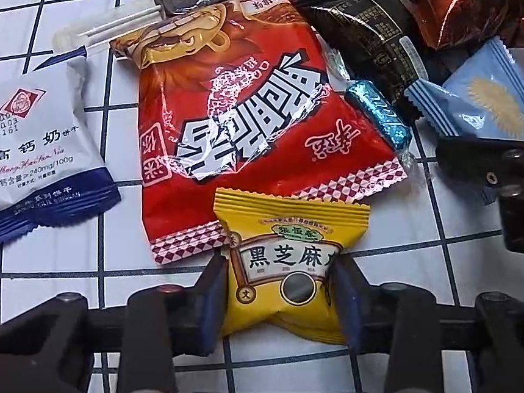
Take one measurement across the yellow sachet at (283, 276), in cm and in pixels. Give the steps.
Physical span ≈ 4.4 cm
Opposite edges: (278, 325), (293, 198)
Span in the image = sqrt((293 - 278)^2 + (325 - 198)^2) = 128 px
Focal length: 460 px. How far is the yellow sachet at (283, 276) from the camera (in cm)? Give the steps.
Distance from the camera = focal length * physical span / span in the image = 460 * 4.4 / 128 = 15.8 cm
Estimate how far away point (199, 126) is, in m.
0.17
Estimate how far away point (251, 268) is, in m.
0.14
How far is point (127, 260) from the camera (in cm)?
16.9
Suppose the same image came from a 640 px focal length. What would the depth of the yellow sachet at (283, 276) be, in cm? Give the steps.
Distance from the camera = focal length * physical span / span in the image = 640 * 4.4 / 128 = 22.0 cm
